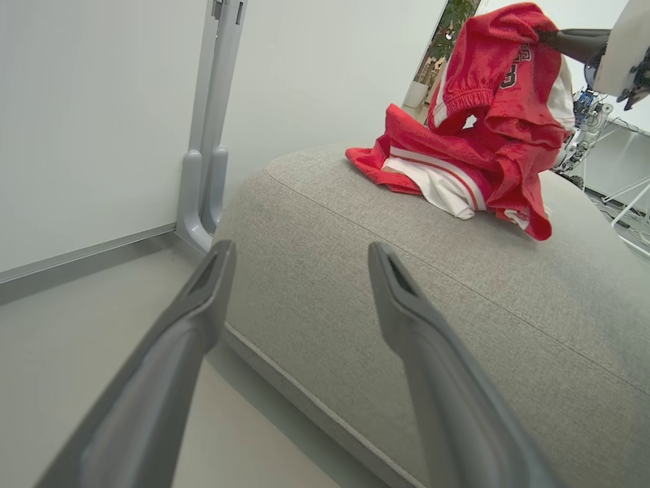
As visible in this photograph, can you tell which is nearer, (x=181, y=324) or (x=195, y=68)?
(x=181, y=324)

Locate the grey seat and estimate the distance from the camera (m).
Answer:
[468, 318], 0.310 m

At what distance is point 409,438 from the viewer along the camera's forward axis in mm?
350

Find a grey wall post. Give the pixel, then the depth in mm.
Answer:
[210, 135], 629 mm

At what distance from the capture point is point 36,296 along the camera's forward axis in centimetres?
49.0

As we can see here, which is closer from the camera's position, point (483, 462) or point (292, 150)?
point (483, 462)

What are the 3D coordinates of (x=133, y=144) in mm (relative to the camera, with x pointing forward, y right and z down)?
(499, -309, -161)

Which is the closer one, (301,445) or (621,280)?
(621,280)

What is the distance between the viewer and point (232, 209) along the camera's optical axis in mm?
419

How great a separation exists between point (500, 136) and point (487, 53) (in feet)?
0.275

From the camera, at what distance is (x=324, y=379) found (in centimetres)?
38.6

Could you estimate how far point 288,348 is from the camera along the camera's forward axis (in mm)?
401

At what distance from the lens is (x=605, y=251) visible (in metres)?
0.431

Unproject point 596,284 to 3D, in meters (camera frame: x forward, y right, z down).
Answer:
(0.349, 0.270, 0.040)

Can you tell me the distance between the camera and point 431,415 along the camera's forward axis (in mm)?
69

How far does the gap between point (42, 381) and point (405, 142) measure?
0.562 metres

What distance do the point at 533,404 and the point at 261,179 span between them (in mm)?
350

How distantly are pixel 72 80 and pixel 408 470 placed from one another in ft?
2.006

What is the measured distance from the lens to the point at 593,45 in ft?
1.016
